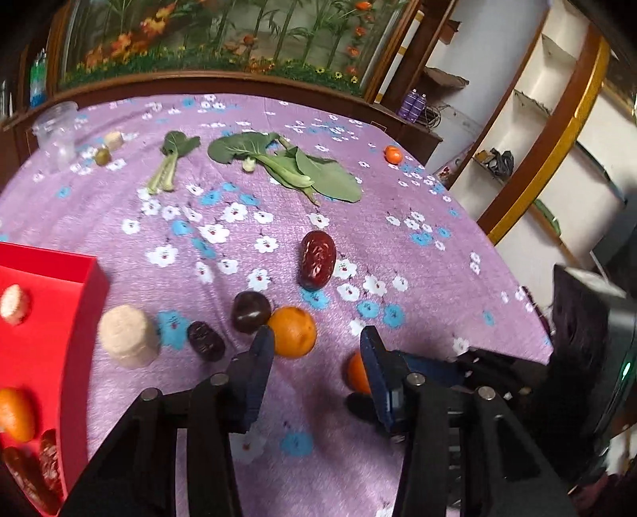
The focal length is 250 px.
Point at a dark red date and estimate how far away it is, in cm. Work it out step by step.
Location: (317, 246)
Edge pixels: (316, 290), (319, 230)
Apparent size = sqrt((319 - 316)**2 + (290 - 230)**2) = 60 px
Real size ~ 4.9 cm
Distance = focal length * real size / apparent size = 250 * 4.9 / 60 = 20.4 cm
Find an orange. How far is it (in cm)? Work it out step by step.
Location: (293, 325)
Edge pixels: (286, 306), (300, 357)
Apparent size = sqrt((300 - 286)**2 + (357 - 306)**2) = 53 px
Real size ~ 3.2 cm
Distance = focal length * real size / apparent size = 250 * 3.2 / 53 = 15.1 cm
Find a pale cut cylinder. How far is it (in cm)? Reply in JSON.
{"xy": [127, 333], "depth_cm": 9.8}
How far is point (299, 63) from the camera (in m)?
0.944
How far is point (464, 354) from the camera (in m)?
0.154
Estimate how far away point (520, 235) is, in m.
1.005
